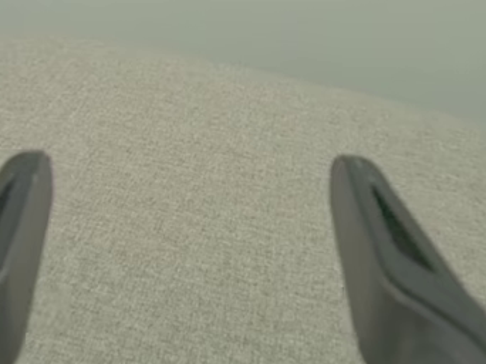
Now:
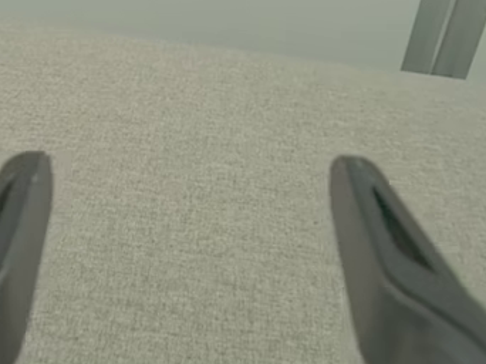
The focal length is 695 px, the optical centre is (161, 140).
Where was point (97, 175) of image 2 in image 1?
[211, 207]
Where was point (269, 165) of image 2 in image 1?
hidden
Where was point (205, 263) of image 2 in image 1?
[320, 309]
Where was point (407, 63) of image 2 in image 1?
out of view
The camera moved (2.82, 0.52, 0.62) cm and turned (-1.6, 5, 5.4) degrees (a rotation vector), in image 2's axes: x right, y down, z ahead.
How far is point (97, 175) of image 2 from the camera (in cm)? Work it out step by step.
In image 1: (211, 207)
Lens distortion: small
Corrected for the turn = (211, 207) rotated by (1.6, -5, -5.4) degrees = (155, 185)
Shift in x = 155 - 97 = 58 px
Pixels from centre = 155 - 161 = -6 px
Depth = (focal length × move right - pixels from centre × move ahead) / shift = (695 × 2.82 - (-6) × 0.62) / 58 = (1959.9 - (-3.72)) / 58 = 1963.62 / 58 = 33.9 cm
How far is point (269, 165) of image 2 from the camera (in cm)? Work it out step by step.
In image 1: hidden, so can't triangulate
Estimated depth ≈ 35.2 cm
